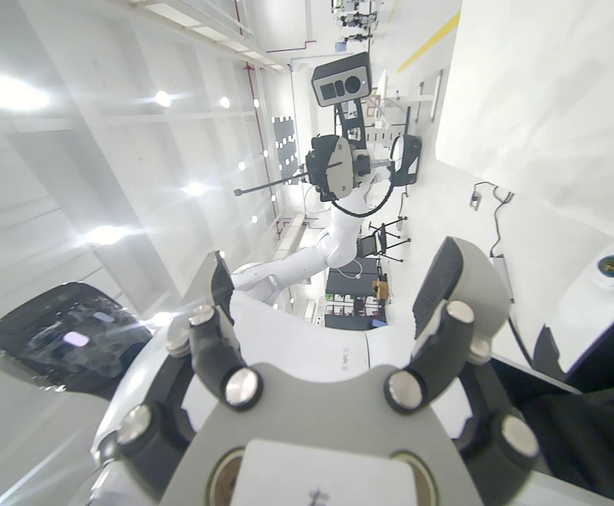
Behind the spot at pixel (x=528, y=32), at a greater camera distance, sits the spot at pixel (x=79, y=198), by 335 cm.
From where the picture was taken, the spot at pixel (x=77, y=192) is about 363 cm away.
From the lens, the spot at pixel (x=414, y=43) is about 308 cm away.
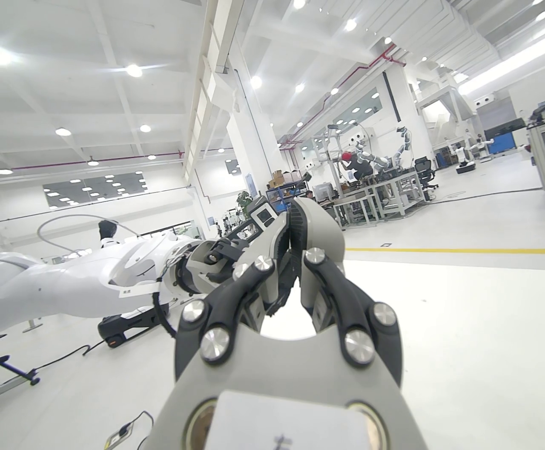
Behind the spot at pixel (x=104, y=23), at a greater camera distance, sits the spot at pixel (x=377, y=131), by 342 cm.
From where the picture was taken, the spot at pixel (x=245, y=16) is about 438 cm away.
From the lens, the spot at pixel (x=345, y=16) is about 487 cm away.
